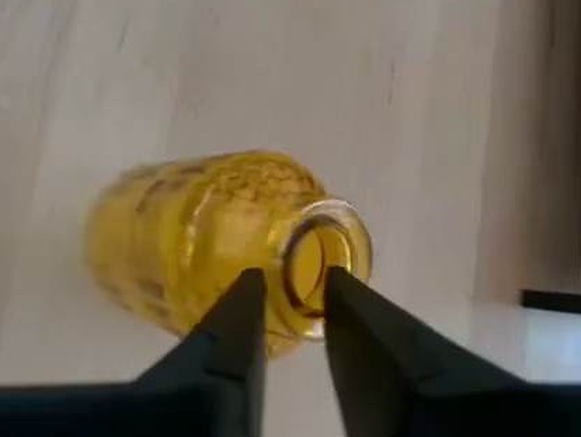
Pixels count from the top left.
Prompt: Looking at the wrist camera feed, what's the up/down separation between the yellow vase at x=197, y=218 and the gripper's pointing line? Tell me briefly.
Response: Looks like 1.2 cm up.

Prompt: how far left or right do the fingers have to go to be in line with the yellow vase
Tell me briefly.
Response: It comes to 2.4 cm to the left.

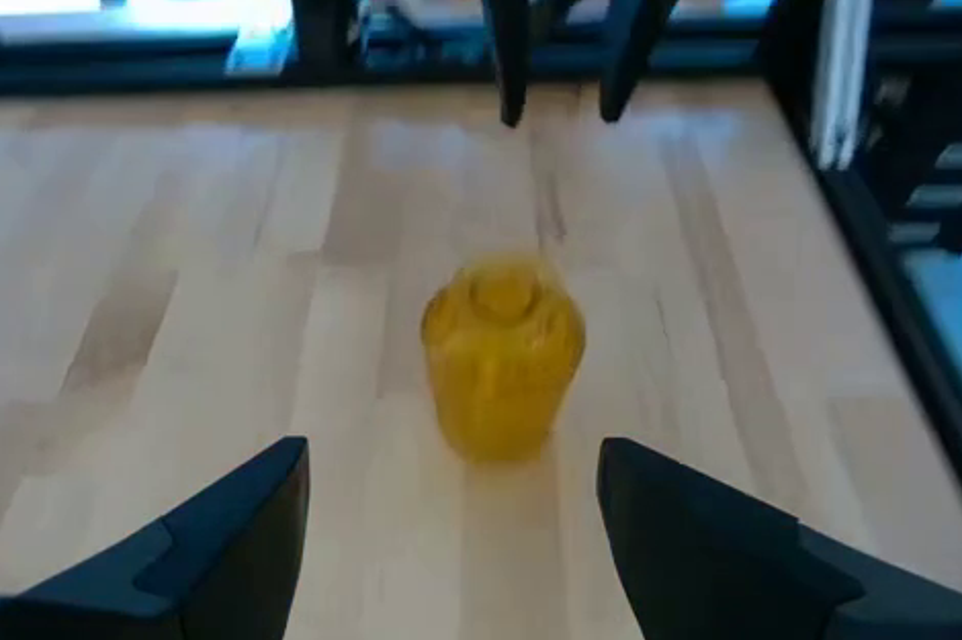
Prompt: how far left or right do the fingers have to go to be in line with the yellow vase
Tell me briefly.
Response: It comes to 3.4 cm to the right.

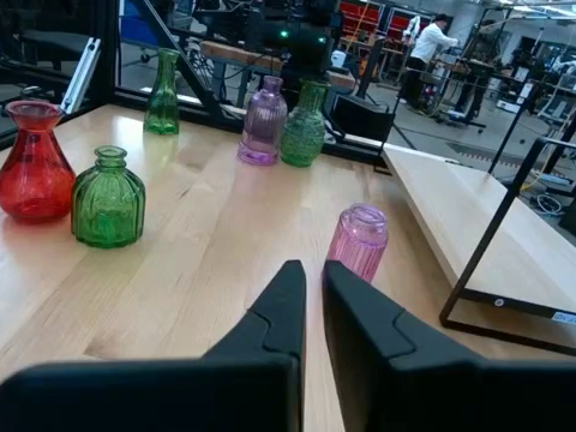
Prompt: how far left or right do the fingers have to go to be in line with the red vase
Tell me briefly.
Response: It comes to 21.8 cm to the left.

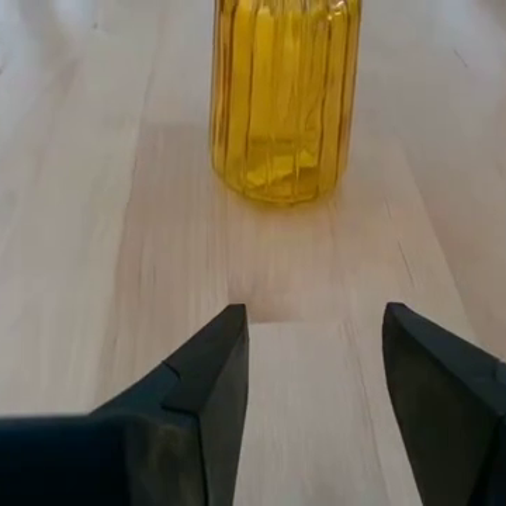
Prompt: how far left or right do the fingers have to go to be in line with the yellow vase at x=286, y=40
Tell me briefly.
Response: It comes to 0.5 cm to the left.

